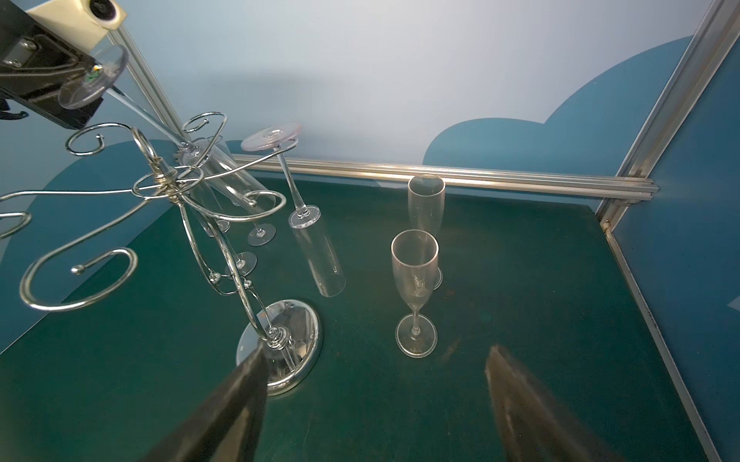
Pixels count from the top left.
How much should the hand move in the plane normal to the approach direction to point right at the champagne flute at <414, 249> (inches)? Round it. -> right: 2, down: 4
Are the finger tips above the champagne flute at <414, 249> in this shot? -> no
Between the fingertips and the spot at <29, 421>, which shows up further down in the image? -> the spot at <29, 421>
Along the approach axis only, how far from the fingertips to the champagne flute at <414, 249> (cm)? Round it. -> 20
